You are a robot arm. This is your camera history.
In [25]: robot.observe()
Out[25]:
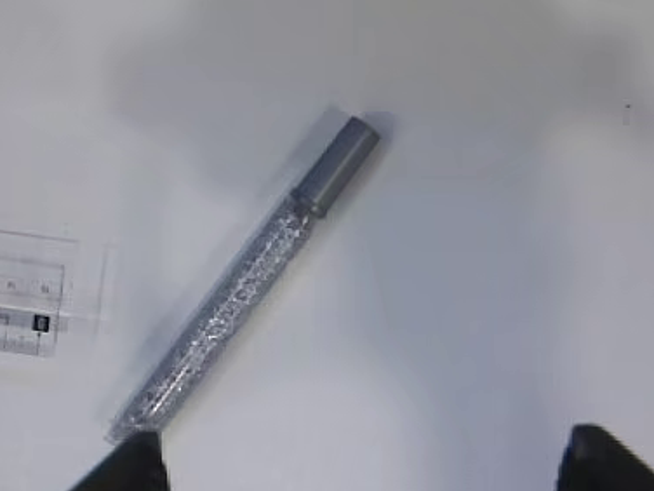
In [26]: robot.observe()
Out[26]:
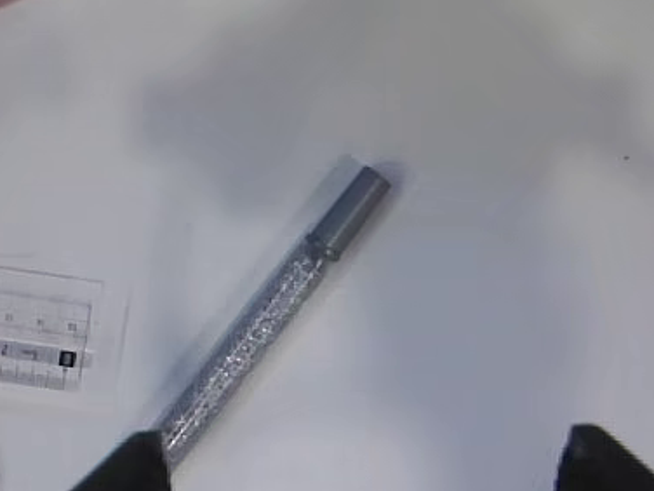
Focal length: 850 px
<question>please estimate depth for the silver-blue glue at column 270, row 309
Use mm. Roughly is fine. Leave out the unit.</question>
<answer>283</answer>
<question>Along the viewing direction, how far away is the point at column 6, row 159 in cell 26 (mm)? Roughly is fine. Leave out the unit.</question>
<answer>295</answer>
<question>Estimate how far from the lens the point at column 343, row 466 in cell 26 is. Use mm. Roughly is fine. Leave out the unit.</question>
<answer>292</answer>
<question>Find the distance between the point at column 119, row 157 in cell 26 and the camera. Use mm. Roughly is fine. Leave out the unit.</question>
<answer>294</answer>
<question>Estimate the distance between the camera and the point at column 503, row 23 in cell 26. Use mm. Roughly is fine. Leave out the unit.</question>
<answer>292</answer>
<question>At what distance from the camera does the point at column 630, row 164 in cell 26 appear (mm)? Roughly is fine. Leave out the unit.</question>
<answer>291</answer>
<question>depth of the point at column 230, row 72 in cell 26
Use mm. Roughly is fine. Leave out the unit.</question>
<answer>294</answer>
